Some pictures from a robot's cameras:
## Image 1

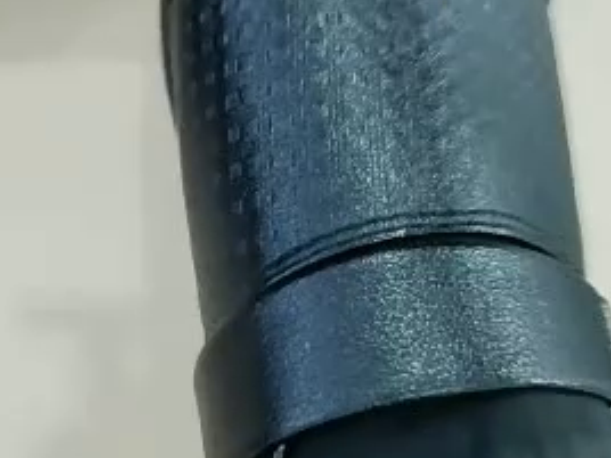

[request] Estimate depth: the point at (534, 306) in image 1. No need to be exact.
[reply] Around 11 centimeters.
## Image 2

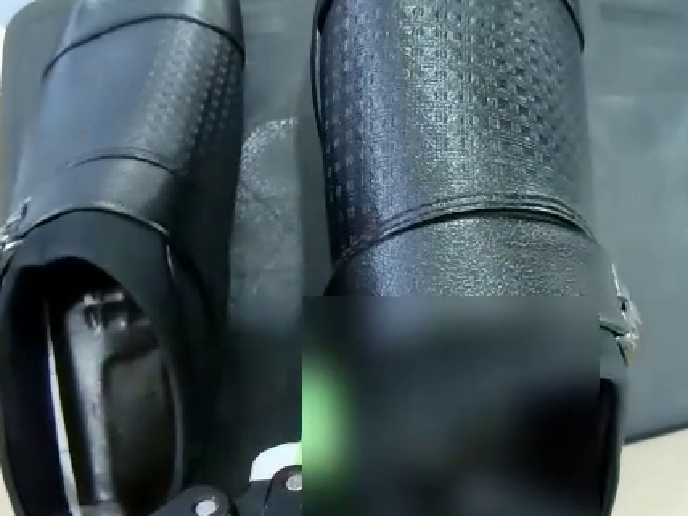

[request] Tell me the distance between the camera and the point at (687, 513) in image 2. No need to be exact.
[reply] Around 31 centimeters.
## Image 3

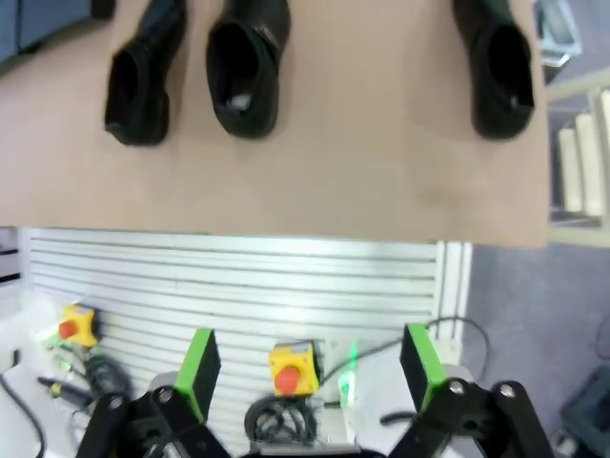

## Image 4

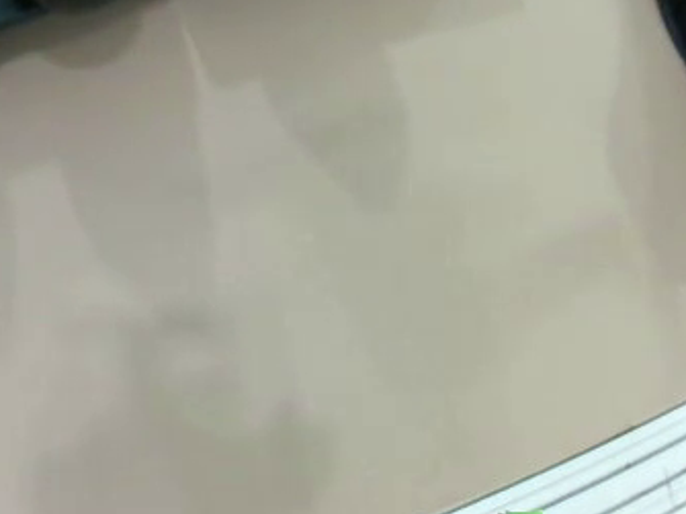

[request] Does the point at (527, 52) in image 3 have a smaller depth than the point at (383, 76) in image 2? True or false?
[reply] False.
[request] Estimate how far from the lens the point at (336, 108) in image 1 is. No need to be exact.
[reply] Around 12 centimeters.
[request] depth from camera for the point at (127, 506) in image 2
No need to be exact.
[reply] Around 18 centimeters.
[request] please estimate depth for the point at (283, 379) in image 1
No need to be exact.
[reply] Around 10 centimeters.
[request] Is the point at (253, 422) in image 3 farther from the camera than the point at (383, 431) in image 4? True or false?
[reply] True.
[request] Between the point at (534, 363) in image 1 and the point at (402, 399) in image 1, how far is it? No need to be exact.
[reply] Around 2 centimeters.
